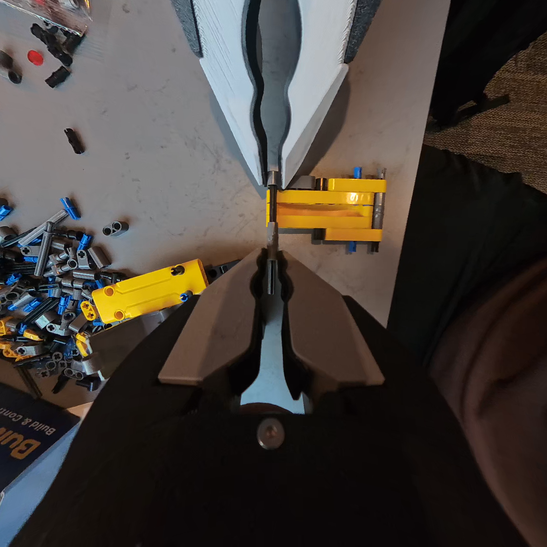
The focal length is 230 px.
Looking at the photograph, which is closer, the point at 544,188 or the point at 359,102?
the point at 359,102

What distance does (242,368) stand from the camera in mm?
70

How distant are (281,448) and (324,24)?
0.14 m

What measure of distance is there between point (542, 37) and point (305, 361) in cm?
131.5

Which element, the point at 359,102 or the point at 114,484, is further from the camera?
the point at 359,102

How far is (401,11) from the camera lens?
0.482ft

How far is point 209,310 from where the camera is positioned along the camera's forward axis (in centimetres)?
8.8

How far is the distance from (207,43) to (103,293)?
0.472 feet

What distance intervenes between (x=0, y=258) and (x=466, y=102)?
107.9 cm

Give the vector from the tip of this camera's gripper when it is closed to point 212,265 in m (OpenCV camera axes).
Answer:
(-0.046, 0.009, 0.023)

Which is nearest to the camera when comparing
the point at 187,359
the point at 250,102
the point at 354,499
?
the point at 354,499

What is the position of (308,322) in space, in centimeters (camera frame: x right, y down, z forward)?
(1.2, 1.8, 8.3)

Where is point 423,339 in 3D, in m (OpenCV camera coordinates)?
(0.181, 0.079, 0.277)

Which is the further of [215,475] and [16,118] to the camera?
[16,118]

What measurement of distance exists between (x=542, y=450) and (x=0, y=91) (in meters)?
0.48

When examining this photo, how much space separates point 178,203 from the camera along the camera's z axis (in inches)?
6.66

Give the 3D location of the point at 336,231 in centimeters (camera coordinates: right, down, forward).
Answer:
(4.2, -2.8, 15.4)

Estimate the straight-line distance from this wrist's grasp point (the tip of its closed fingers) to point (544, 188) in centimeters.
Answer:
117.3

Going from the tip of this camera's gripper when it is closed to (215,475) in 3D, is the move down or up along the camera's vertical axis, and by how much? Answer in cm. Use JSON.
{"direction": "down", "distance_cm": 5.4}

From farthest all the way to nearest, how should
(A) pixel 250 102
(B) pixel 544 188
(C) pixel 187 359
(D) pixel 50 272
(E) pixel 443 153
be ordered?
(B) pixel 544 188, (E) pixel 443 153, (D) pixel 50 272, (A) pixel 250 102, (C) pixel 187 359

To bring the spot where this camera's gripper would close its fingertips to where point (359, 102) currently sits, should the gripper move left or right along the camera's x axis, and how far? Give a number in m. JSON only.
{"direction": "right", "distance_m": 0.058}

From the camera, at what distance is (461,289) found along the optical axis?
0.25 metres

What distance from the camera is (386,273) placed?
0.17 metres

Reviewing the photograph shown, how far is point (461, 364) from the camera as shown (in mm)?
240

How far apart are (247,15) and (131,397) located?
0.14 meters

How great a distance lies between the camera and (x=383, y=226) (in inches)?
6.56

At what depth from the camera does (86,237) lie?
0.17m
